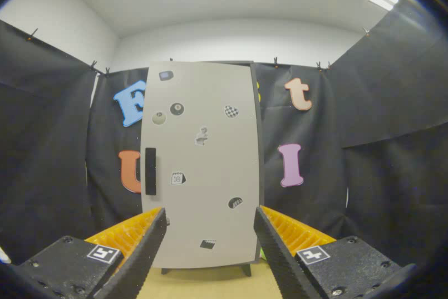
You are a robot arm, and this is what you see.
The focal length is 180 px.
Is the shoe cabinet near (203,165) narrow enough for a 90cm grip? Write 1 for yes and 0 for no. 1
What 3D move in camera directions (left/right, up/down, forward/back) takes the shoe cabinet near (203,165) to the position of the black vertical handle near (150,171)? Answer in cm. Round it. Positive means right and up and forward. -15, -2, -4
